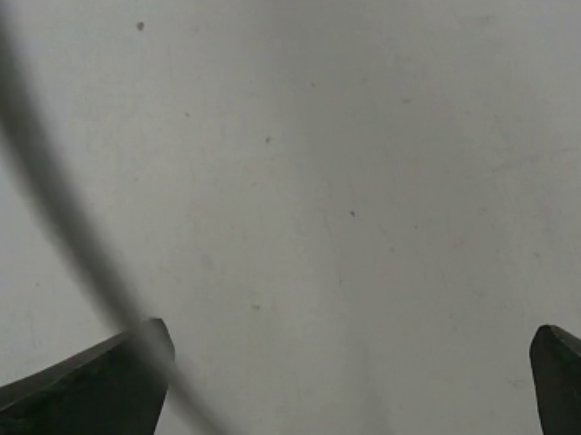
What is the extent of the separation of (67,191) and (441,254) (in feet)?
0.58

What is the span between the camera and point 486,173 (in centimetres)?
32.7

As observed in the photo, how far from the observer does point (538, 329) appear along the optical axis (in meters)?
0.28

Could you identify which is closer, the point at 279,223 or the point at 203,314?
the point at 203,314

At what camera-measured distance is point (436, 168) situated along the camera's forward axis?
0.33 metres

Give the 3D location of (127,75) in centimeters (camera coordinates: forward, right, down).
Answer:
(35.4, -8.4, -7.4)

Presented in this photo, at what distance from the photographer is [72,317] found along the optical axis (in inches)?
10.76

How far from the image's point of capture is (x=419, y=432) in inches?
9.77

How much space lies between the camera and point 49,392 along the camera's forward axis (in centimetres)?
10.2

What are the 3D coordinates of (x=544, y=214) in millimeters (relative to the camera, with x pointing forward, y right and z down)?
(313, 130, -2)

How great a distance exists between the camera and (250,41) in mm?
373

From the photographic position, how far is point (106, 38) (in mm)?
369

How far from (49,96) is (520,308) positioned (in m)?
0.26

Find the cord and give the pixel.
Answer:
(36, 180)

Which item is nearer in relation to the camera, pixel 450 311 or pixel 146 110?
pixel 450 311

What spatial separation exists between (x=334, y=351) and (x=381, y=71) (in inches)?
6.87

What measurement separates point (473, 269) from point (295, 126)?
4.68 inches

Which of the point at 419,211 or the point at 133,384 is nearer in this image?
the point at 133,384
